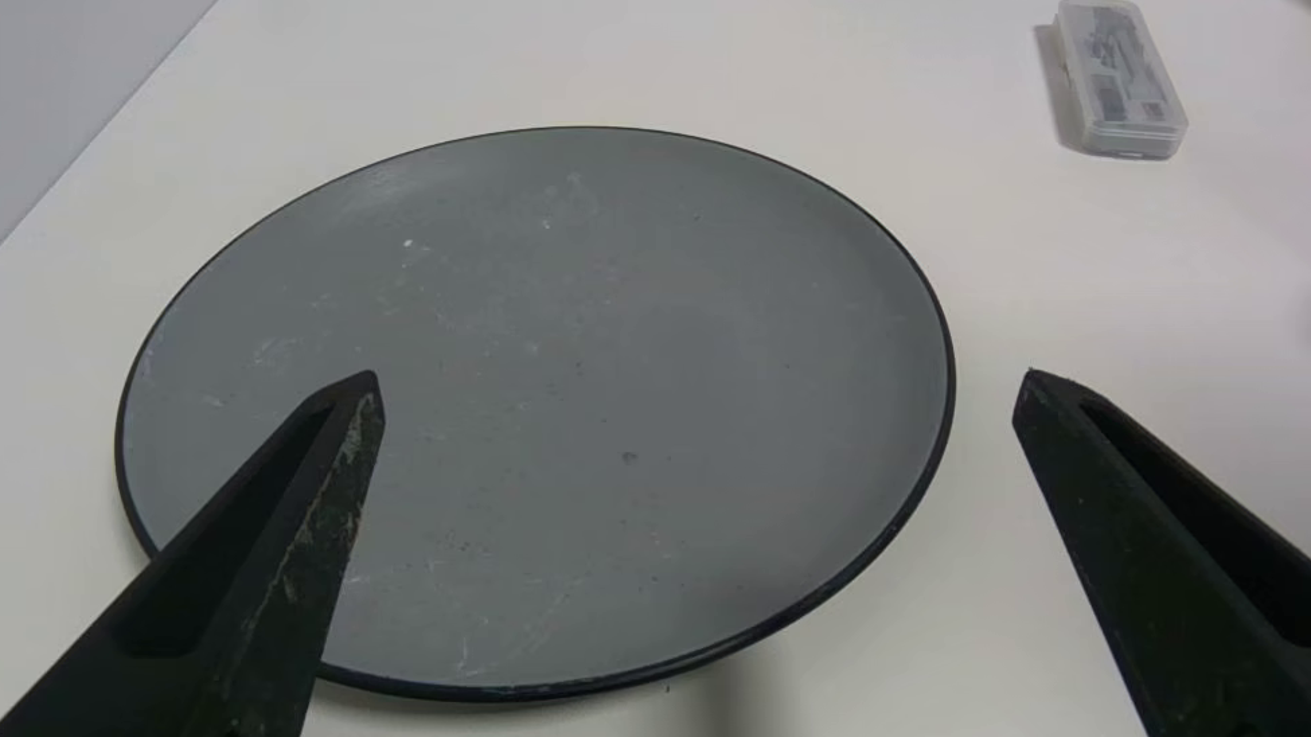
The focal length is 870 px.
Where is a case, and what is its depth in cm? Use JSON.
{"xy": [1118, 78], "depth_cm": 35.7}
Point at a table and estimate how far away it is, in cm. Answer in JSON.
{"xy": [709, 10], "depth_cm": 45.5}
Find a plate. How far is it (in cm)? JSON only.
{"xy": [213, 292], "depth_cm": 26.4}
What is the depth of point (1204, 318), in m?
0.269
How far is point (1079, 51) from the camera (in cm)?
37.5
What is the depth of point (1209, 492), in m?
0.091
